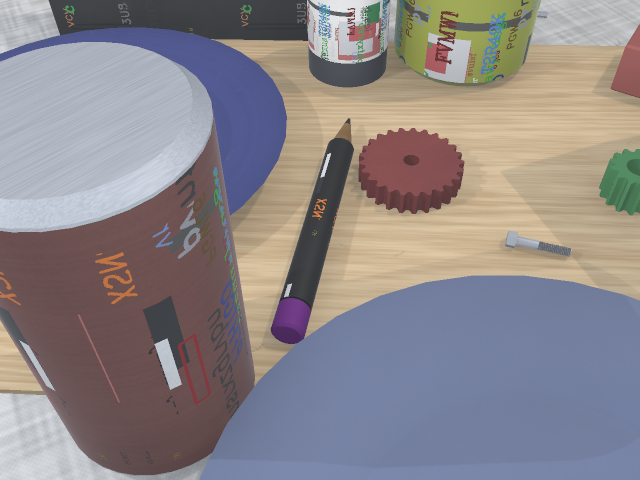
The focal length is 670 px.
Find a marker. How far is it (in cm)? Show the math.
Position in the image: (313, 241)
Edges: (302, 226), (331, 234)
Apparent size = √((331 − 302)² + (234 − 226)²) = 30 px
Physical size ≈ 1.2 cm
Distance from the camera = focal length × physical size / apparent size = 670 × 1.2 / 30 = 26.8 cm
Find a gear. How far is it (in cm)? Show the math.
Position in the image: (410, 170)
Edges: (359, 168), (462, 173)
Apparent size = √((462 − 359)² + (173 − 168)²) = 103 px
Physical size ≈ 4.6 cm
Distance from the camera = focal length × physical size / apparent size = 670 × 4.6 / 103 = 29.9 cm
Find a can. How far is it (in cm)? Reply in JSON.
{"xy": [121, 253], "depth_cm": 14.1}
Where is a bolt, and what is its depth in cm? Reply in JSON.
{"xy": [535, 244], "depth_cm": 27.9}
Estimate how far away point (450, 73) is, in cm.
35.4
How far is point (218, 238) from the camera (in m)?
0.167
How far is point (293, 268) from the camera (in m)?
0.262
